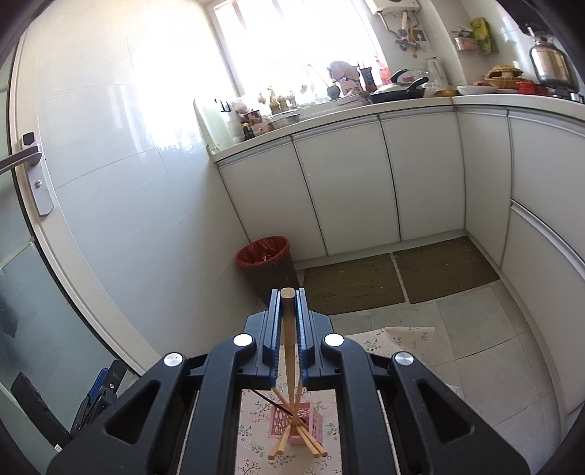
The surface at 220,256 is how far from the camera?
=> That's 96.9 cm.
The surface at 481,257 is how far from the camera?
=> That's 83.9 cm.
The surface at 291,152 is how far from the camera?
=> That's 95.7 cm.
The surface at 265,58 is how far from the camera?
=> That's 123.9 cm.
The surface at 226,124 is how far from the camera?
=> That's 118.4 cm.
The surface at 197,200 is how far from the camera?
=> That's 87.5 cm.
